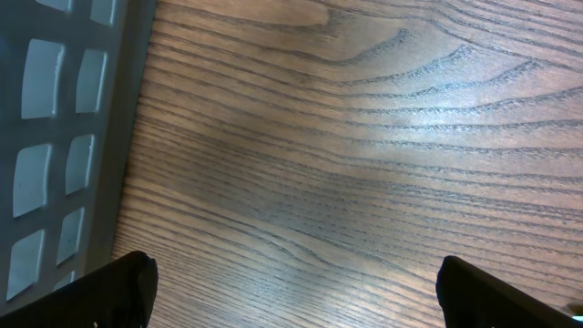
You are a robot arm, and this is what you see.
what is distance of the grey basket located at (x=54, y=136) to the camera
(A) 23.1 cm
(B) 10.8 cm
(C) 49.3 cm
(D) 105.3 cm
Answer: B
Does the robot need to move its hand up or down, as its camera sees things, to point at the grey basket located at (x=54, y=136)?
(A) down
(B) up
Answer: B
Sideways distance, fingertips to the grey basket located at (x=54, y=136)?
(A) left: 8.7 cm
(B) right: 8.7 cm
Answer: A
